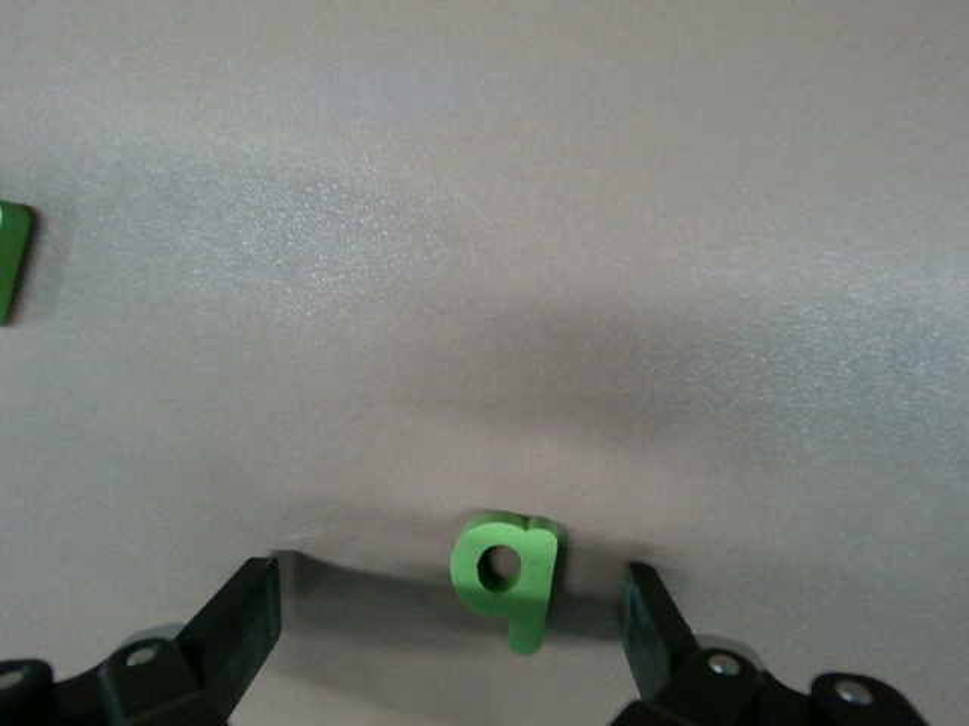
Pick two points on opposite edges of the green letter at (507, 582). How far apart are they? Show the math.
Real size ≈ 2.3 cm
Endpoints: (452, 574), (550, 589)
Apparent size = sqrt((550 - 452)^2 + (589 - 574)^2) = 99 px
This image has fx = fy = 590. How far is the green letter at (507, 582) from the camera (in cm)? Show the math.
Distance = focal length * real size / apparent size = 590 * 2.3 / 99 = 13.7 cm
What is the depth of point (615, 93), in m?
0.129
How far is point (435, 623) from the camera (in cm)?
14.8
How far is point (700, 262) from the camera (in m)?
0.132
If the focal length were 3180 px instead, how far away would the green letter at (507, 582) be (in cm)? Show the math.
Distance = focal length * real size / apparent size = 3180 * 2.3 / 99 = 73.9 cm
